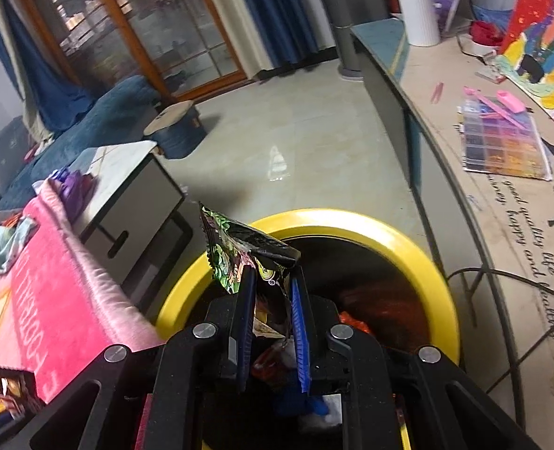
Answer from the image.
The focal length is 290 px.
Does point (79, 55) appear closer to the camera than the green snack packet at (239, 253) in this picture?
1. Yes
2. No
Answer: 2.
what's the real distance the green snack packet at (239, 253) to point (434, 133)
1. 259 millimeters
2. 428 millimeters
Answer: 2.
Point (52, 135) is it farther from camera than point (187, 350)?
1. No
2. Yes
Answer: 2.
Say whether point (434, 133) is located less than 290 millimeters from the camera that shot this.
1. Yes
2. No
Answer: 2.
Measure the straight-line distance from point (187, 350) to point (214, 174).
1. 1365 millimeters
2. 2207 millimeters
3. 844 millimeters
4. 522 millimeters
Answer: 1.
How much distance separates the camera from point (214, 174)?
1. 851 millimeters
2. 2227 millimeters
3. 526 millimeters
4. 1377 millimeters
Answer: 4.
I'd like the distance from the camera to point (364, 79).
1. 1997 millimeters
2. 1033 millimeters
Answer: 2.
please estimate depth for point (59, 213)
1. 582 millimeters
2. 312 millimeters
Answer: 1.
